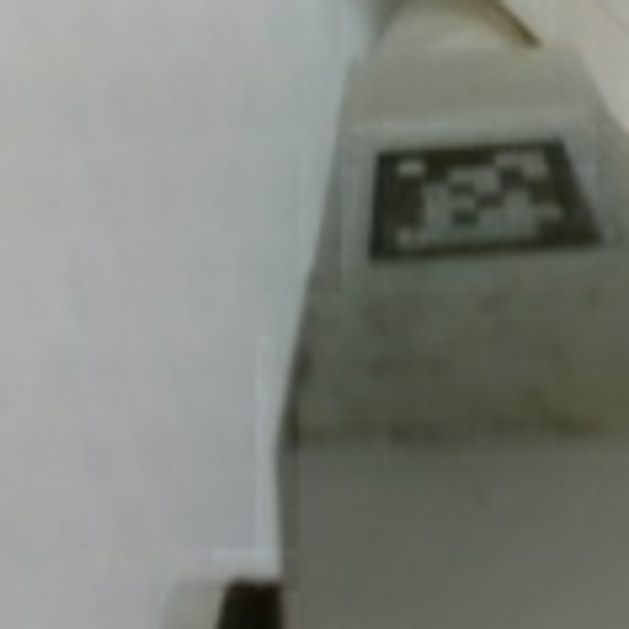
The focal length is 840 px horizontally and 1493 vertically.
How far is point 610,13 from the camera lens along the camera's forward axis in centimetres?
10.7

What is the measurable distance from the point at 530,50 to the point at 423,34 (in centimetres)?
1.7

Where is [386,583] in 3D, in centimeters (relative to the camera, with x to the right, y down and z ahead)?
(0.5, 1.0, 5.9)

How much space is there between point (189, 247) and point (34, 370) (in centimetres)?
3.0

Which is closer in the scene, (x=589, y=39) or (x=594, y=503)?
(x=594, y=503)

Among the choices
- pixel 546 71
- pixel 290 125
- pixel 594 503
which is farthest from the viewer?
pixel 290 125

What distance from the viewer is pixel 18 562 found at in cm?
16.4

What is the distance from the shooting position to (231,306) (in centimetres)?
14.9

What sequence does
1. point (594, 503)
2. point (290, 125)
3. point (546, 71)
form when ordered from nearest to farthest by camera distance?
point (594, 503) → point (546, 71) → point (290, 125)

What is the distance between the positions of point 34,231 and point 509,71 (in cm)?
8.5

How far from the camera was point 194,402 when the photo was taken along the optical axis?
0.153 m

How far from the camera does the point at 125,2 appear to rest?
14.0 centimetres

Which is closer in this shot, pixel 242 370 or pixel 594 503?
pixel 594 503

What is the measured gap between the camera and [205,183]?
145mm

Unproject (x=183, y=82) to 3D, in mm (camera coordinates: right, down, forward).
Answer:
(-21, -22, 142)

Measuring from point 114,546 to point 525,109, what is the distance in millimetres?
97

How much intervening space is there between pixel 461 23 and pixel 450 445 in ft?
0.218

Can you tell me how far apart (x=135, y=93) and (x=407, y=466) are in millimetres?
96

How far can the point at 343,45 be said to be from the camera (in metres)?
0.137

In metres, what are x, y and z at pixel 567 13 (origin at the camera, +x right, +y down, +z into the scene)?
(0.033, -0.022, 0.108)

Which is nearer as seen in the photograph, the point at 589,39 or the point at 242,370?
the point at 589,39

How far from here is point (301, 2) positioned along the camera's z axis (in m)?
0.136

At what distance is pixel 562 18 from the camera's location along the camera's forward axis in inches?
4.24
